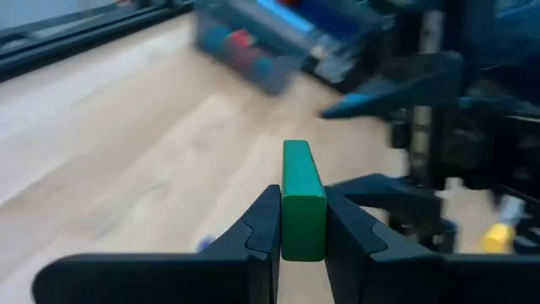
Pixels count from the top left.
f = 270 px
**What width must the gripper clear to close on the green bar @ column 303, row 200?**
It measures about 14 mm.

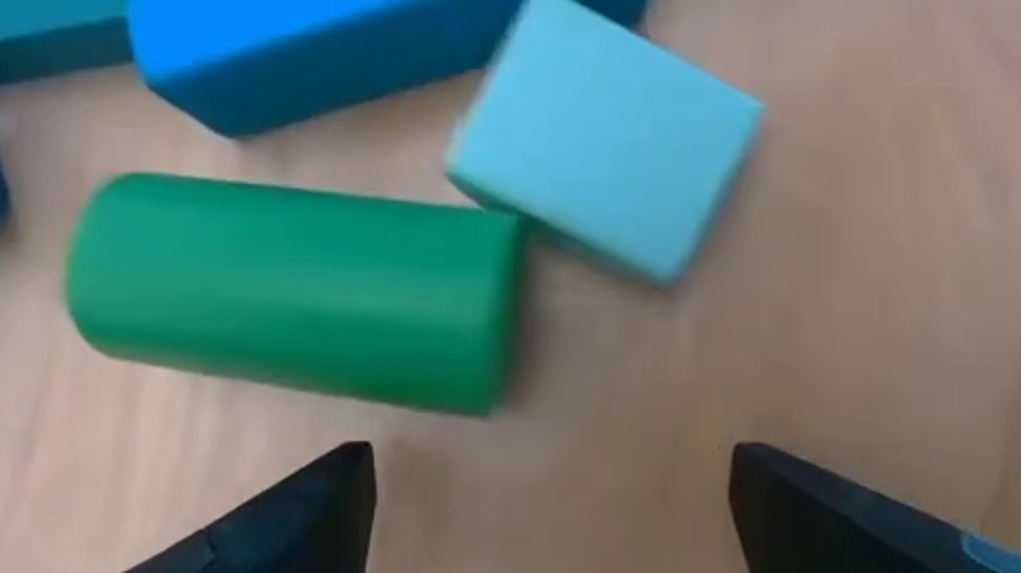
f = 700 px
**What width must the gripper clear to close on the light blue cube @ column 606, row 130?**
It measures about 37 mm.

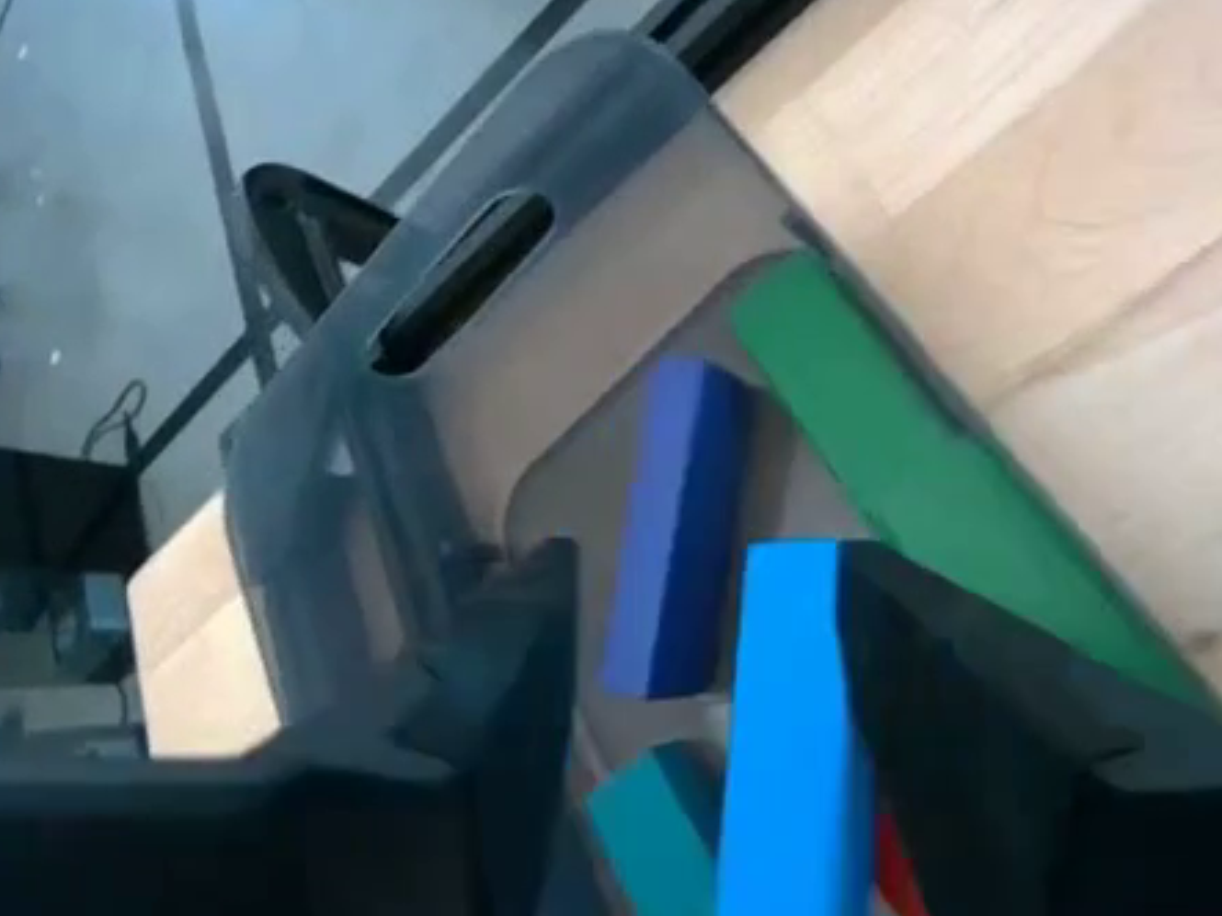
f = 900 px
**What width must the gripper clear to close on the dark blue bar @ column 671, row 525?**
It measures about 26 mm.

